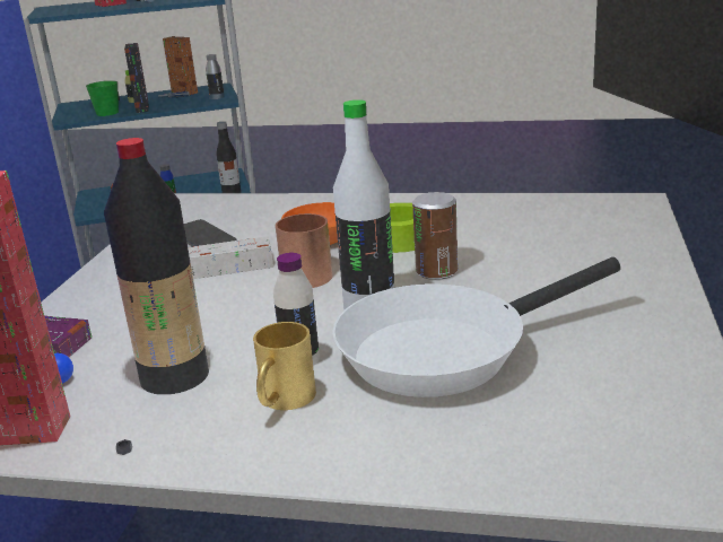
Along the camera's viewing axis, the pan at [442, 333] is 1.11 m out.
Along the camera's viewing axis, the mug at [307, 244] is 1.24 m out.
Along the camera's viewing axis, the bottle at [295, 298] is 1.01 m out.
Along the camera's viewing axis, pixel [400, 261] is 1.34 m out.
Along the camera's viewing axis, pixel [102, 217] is 2.49 m out.
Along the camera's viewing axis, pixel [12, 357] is 0.90 m out.
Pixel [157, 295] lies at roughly 0.97 m from the camera.
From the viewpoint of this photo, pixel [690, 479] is 0.81 m away.
